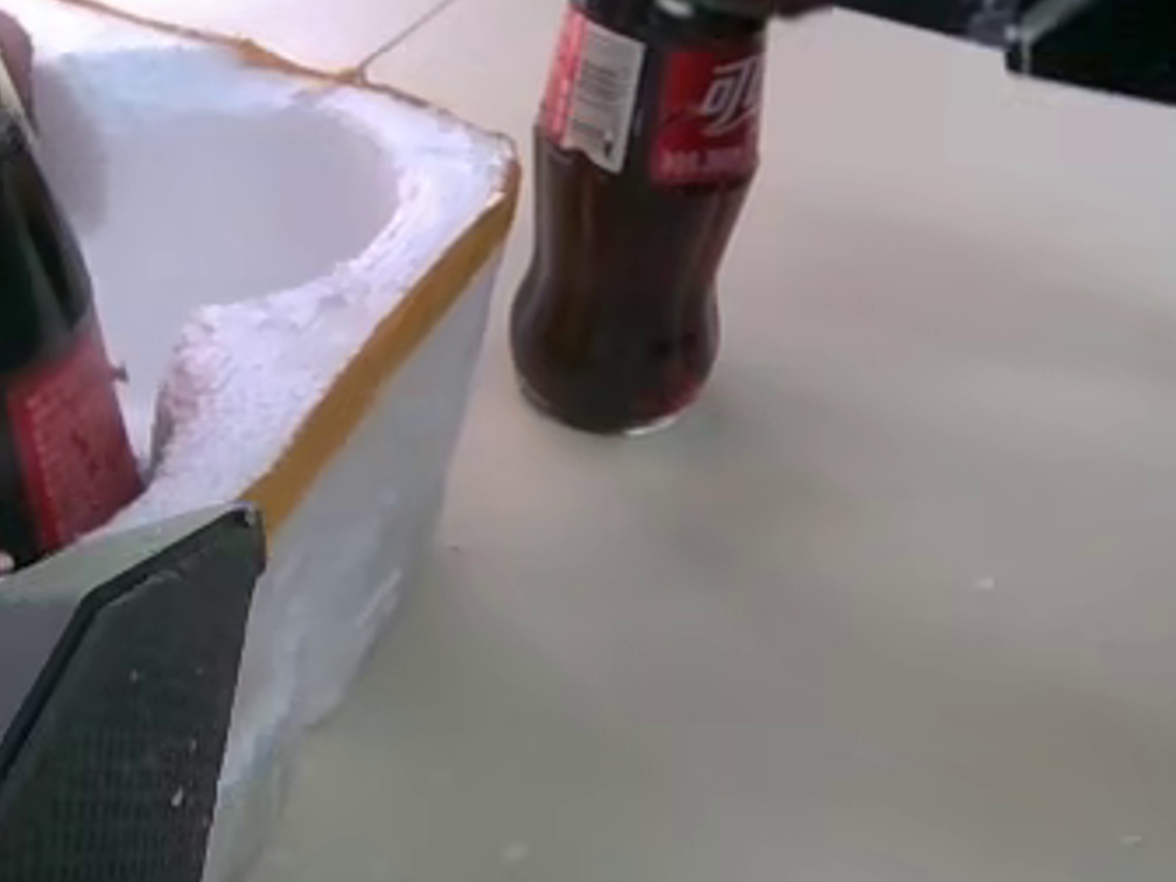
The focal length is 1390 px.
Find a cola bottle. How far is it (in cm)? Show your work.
Pixel: (645, 145)
Endpoints: (561, 38), (759, 63)
Size in pixels = sqrt((759 - 561)^2 + (63 - 38)^2) = 200 px
Actual size ≈ 4.5 cm
Distance = focal length * actual size / size in pixels = 1390 * 4.5 / 200 = 31.3 cm
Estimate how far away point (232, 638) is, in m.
0.10
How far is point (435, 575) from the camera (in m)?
0.32
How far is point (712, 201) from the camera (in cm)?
32.8
